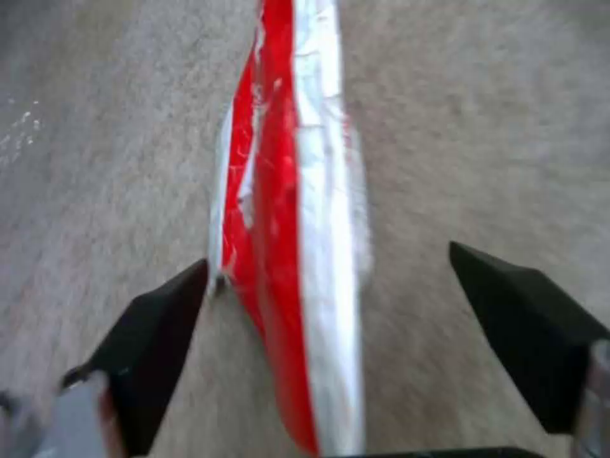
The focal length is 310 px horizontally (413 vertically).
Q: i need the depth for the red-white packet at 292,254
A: I'd say 8.9 centimetres.
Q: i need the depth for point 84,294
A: I'd say 16.9 centimetres.
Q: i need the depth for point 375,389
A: I'd say 13.3 centimetres.
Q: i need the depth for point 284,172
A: I'd say 9.3 centimetres.
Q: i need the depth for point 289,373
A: I'd say 9.0 centimetres.
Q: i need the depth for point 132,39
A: I'd say 20.9 centimetres.
